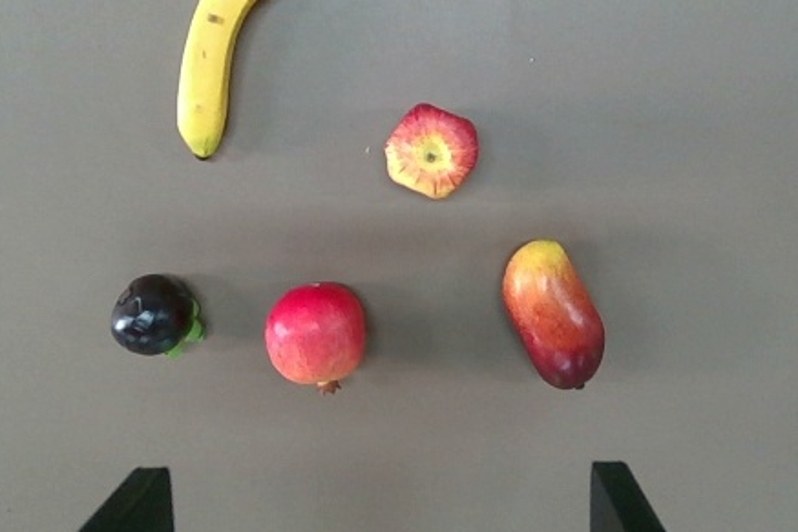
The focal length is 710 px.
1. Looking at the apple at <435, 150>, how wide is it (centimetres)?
Probably around 6.2 cm.
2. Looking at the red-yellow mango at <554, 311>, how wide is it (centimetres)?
Probably around 6.4 cm.
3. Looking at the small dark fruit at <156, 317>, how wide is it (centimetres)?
Probably around 5.9 cm.
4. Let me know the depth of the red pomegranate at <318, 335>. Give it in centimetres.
I'd estimate 52.5 cm.
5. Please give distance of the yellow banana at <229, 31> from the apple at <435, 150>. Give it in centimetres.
Looks like 17.3 cm.
